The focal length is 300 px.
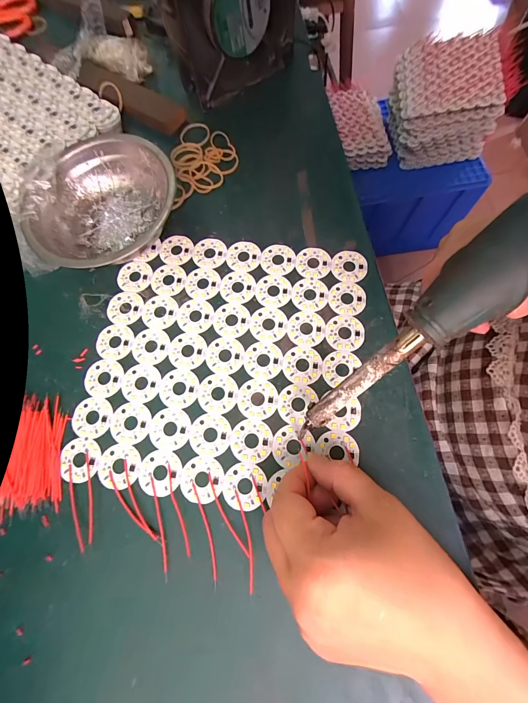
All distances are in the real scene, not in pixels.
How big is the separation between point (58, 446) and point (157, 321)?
4.68 inches

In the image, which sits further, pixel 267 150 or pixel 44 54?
pixel 44 54

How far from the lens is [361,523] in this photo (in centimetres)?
15.6

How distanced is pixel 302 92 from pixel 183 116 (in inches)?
5.01

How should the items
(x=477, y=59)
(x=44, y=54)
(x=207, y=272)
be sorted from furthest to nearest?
(x=477, y=59) → (x=44, y=54) → (x=207, y=272)

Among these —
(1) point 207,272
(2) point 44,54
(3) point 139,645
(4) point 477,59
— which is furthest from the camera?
(4) point 477,59

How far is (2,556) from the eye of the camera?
0.678ft

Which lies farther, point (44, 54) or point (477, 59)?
point (477, 59)

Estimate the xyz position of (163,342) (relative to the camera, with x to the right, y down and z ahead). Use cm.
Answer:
(-8.2, -0.7, 24.8)

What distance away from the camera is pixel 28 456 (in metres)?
0.218

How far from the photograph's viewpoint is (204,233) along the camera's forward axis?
282 millimetres

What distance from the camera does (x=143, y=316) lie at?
257 millimetres

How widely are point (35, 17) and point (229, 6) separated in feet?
1.061

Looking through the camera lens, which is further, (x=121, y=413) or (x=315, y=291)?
(x=315, y=291)

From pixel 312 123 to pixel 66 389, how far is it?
0.336 m

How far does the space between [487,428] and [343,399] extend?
0.168 m

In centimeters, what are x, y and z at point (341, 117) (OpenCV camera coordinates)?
(22.7, -68.2, 88.5)

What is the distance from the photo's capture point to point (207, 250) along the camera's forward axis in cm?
27.5

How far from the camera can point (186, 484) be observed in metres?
0.216

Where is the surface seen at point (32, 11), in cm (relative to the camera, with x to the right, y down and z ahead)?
(-29.8, -43.7, 39.1)

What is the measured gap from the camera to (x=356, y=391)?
0.185m

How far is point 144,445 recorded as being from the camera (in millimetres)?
226

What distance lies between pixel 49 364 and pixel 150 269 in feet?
0.374
